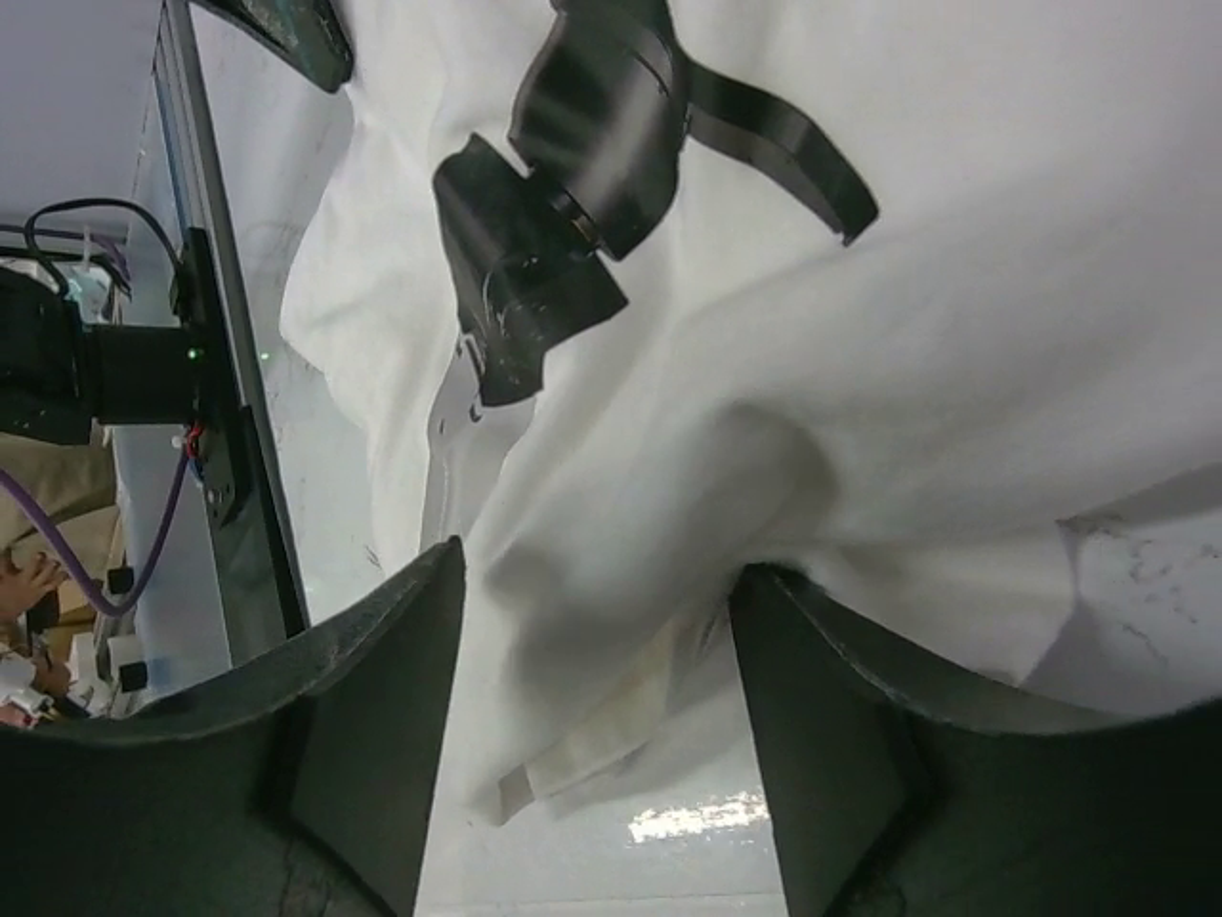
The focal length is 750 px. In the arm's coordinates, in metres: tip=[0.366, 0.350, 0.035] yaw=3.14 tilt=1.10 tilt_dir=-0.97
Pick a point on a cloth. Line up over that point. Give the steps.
Cloth: pixel (881, 415)
Where the gripper would land: (597, 564)
Offset right in the image ≈ 0.057 m
Offset up in the image ≈ 0.028 m
Image right, in the arm's axes = (cos(yaw), sin(yaw)) = (cos(3.14), sin(3.14)) = (-1.000, 0.002)
Image up, in the arm's axes = (-sin(yaw), cos(yaw)) = (-0.002, -1.000)
Move = offset right × image right + offset up × image up = 0.057 × (-1.000, 0.002) + 0.028 × (-0.002, -1.000) = (-0.057, -0.028) m
Target = tip + move = (0.366, 0.350) + (-0.057, -0.028) = (0.309, 0.322) m
Length of the move = √((-0.057)² + (-0.028)²) = 0.064 m
Lined up already (within 0.02 m)? 0.064 ≥ 0.02, so no
